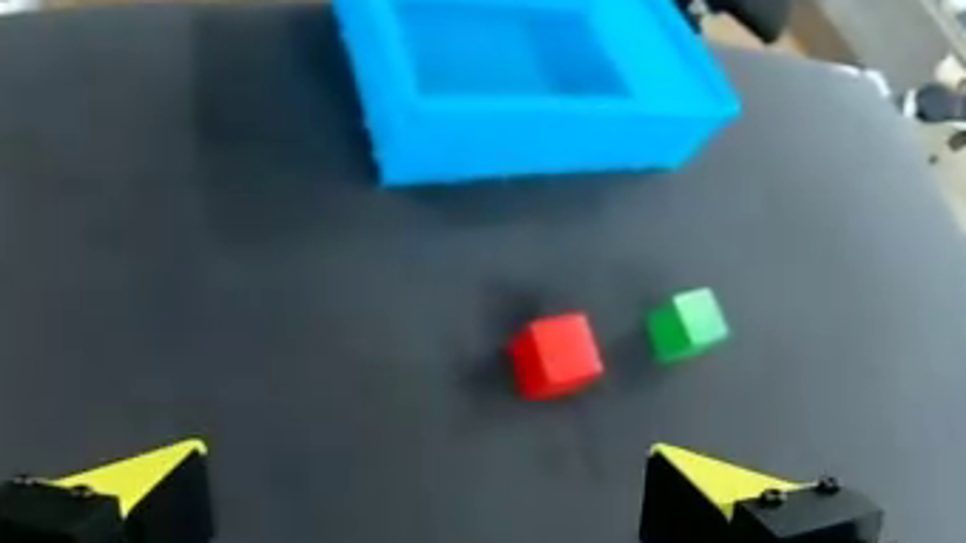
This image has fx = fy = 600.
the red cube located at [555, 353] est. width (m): 0.039
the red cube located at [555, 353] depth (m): 0.266
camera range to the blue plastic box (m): 0.410
